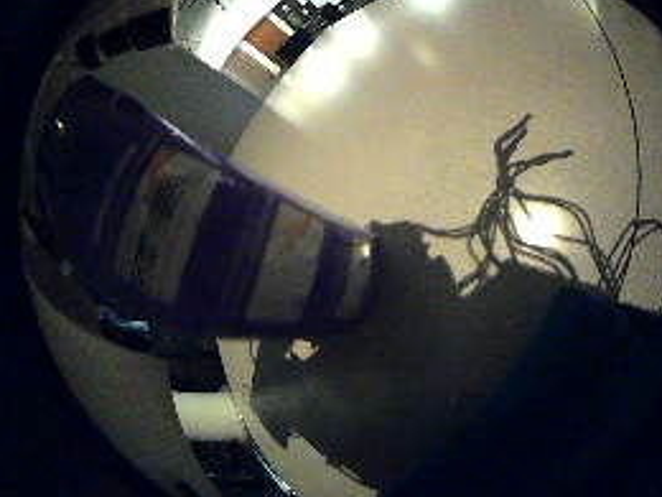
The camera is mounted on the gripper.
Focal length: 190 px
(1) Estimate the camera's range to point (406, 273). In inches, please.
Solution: 3.3
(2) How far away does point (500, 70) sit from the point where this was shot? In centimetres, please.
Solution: 5.2
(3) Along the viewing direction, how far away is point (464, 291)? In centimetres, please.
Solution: 6.8
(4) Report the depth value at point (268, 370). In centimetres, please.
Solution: 15.0
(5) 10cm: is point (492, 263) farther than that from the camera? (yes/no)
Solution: No
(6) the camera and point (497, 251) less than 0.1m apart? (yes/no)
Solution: Yes
